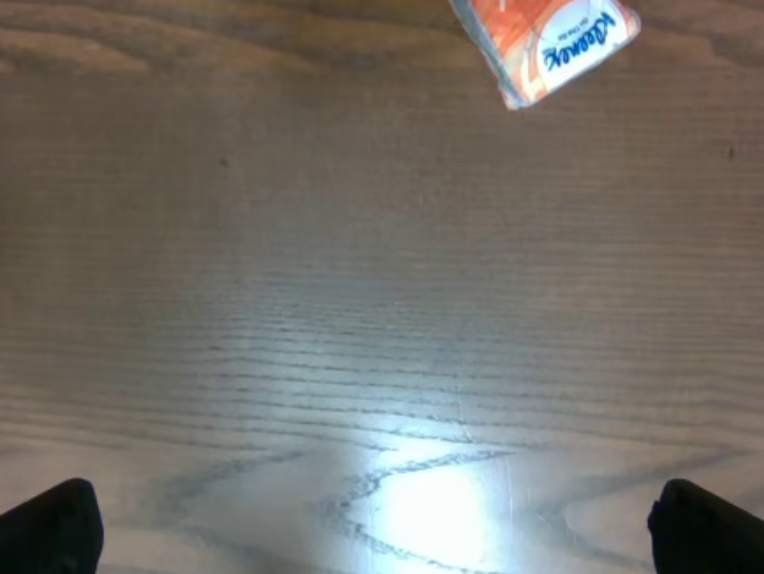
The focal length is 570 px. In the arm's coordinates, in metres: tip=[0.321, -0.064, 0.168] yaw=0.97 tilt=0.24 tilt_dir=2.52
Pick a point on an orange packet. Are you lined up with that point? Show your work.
Orange packet: pixel (543, 39)
Where the gripper would land: (366, 302)
Gap right in the image ≈ 0.064 m
Gap up in the image ≈ 0.107 m
Image right, in the arm's axes = (cos(yaw), sin(yaw)) = (cos(0.97), sin(0.97)) = (0.565, 0.825)
Image up, in the arm's axes = (-sin(yaw), cos(yaw)) = (-0.825, 0.565)
Move = gap right × image right + gap up × image up = 0.064 × (0.565, 0.825) + 0.107 × (-0.825, 0.565) = (-0.052, 0.113) m
New position = tip + move = (0.321, -0.064) + (-0.052, 0.113) = (0.269, 0.049) m
Length of the move = √((-0.052)² + 0.113²) = 0.124 m
Lined up (within 0.02 m)? 0.124 ≥ 0.02, so no
